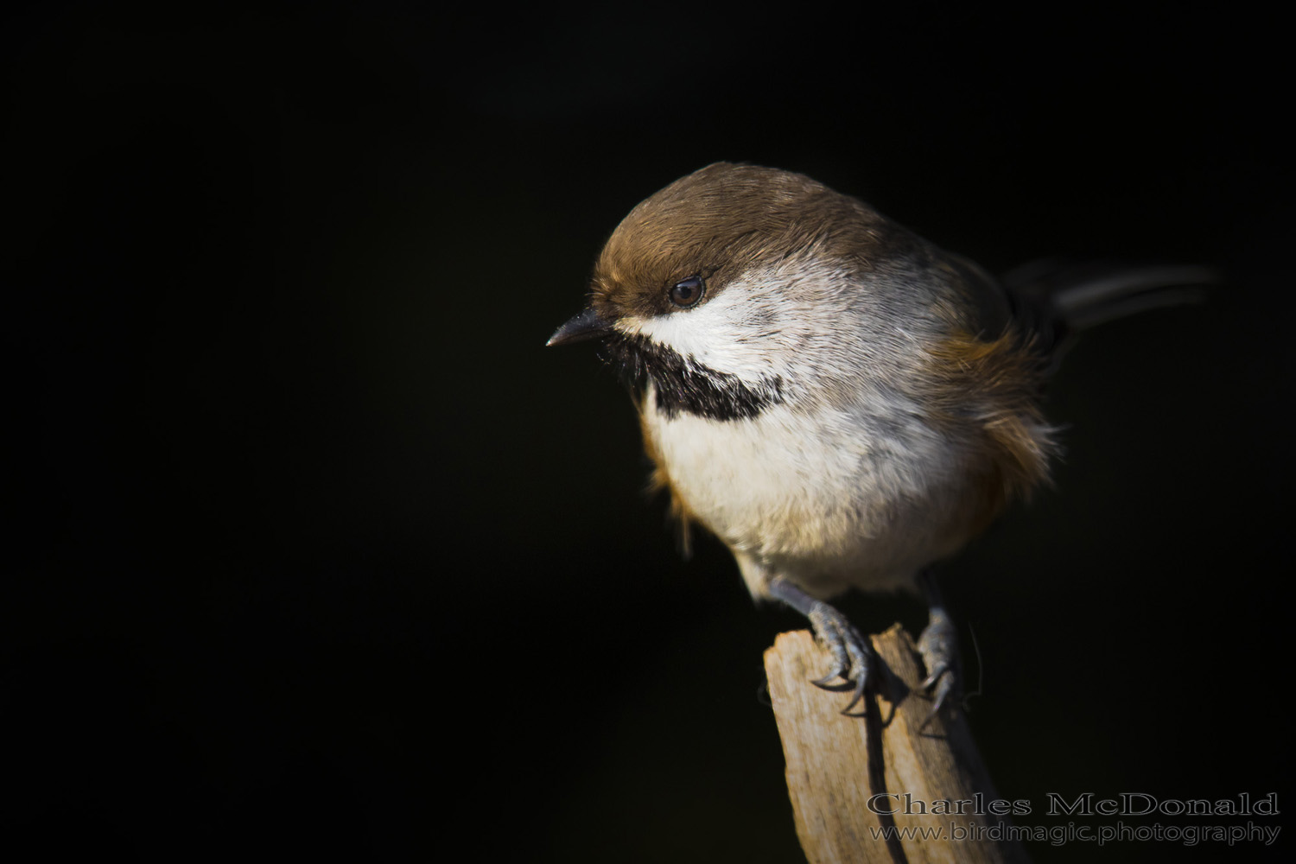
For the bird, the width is 54 millimetres.
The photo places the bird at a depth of 145 millimetres.
